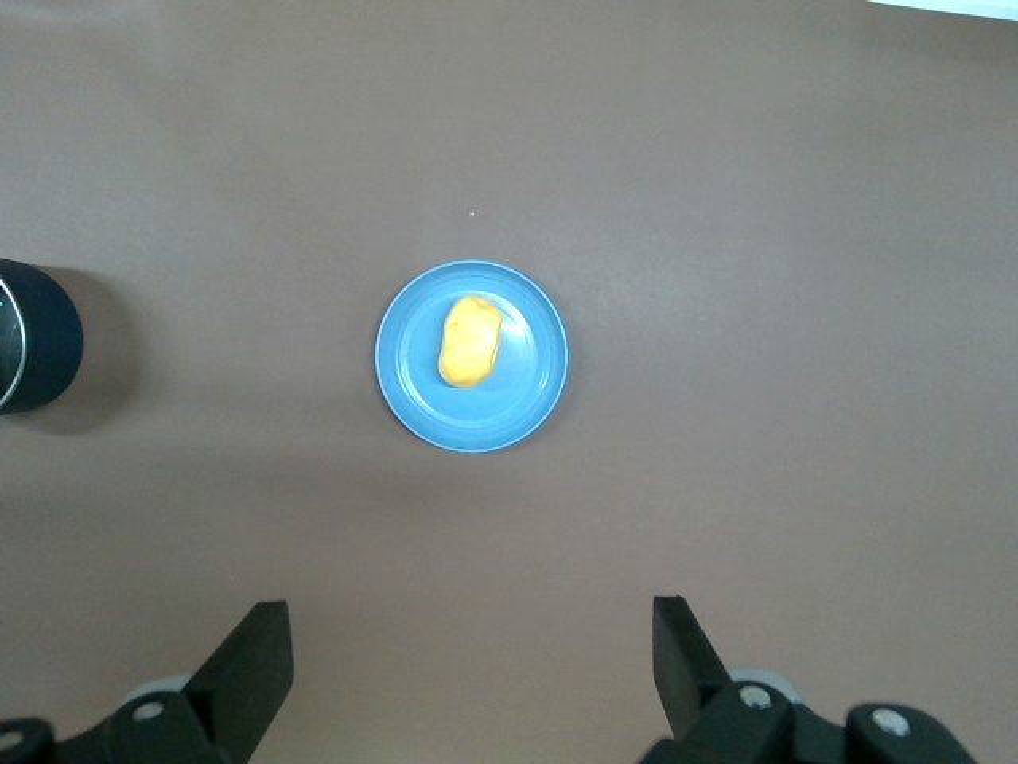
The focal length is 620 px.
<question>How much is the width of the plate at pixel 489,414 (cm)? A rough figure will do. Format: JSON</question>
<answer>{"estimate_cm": 20}</answer>
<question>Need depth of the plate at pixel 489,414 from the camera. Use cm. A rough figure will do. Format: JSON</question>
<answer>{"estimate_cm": 66}</answer>
